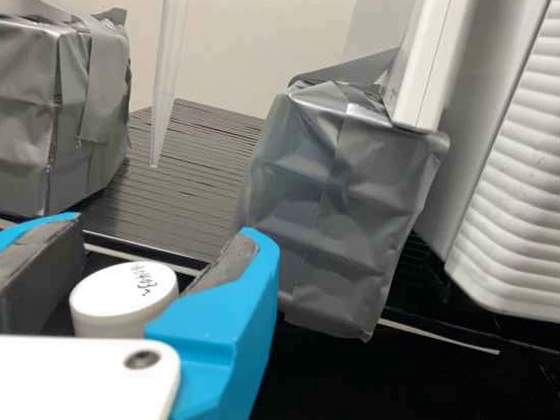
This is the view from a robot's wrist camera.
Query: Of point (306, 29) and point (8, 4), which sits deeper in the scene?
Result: point (306, 29)
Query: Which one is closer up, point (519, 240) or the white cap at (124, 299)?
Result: the white cap at (124, 299)
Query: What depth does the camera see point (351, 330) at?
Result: ~25.3 centimetres
